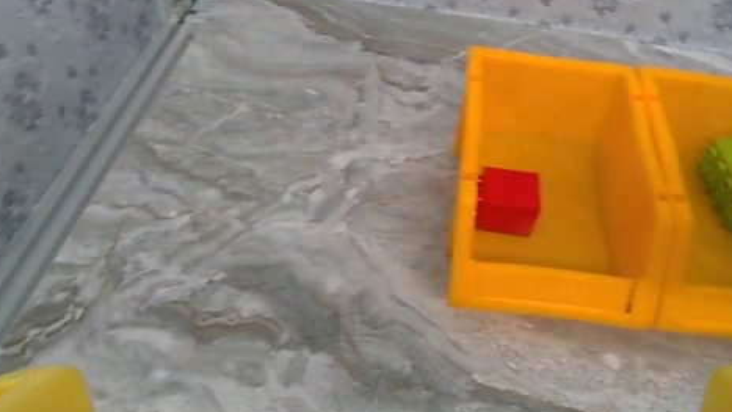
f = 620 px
Query: If a hand at the photo's centre reaches for the orange bin at (x=563, y=121), does it go right or left?
Result: Right.
Query: Turning the camera which way, right or left, would succeed in moving the orange bin at (x=563, y=121) toward the centre of the frame?
Result: Right.
